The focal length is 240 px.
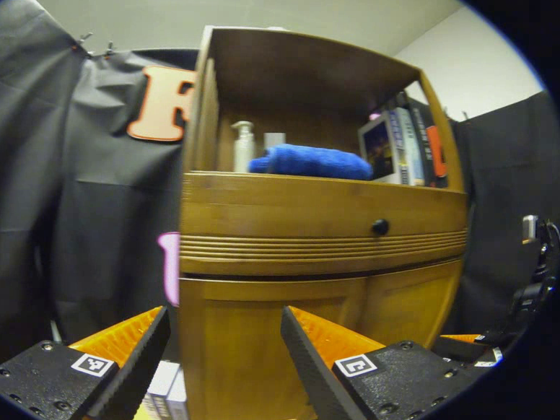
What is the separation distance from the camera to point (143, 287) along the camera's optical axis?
0.53 m

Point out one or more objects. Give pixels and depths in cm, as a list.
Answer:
- blue towel (311, 160): 33.2 cm
- pump bottle (243, 146): 52.7 cm
- cabinet (323, 212): 30.2 cm

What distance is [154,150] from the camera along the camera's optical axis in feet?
1.90

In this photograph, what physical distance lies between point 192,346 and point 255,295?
12.6 cm

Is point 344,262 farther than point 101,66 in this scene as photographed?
No

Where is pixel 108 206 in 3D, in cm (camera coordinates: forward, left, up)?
(46.8, 43.1, 0.9)

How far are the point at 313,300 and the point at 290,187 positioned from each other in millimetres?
175

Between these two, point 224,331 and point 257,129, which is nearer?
point 224,331

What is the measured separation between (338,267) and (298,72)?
0.57 metres

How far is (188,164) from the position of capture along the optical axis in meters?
0.29

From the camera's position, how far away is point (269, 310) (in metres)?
0.28

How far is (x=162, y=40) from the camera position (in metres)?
0.62

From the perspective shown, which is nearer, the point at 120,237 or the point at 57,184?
the point at 57,184

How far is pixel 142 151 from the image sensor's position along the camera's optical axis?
0.56 m

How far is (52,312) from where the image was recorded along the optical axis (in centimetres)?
29.3

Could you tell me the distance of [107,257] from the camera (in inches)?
17.83

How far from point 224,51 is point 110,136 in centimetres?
42.3

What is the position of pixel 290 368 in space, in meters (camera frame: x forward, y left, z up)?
(0.286, -0.035, -0.282)
